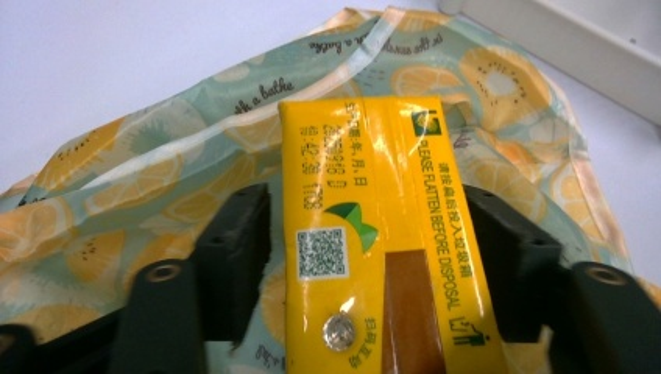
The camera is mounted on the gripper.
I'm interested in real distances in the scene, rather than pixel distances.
[request] How long would a straight line from the point at x=459, y=103 to the point at x=533, y=98 be? Roughly is fine. Don't use digits.
[reply] Five centimetres
[request] How far from the camera would you say the point at x=153, y=108 is? Roughly is fine. Don't use digits.
[reply] Thirteen centimetres
[request] Estimate the true distance between the point at x=153, y=108 and the point at x=523, y=225. Roughly is fine. Don't use digits.
[reply] Thirteen centimetres
[request] Camera-to-point at x=523, y=225 range? Roughly is fine. Don't use digits.
[reply] Eight centimetres
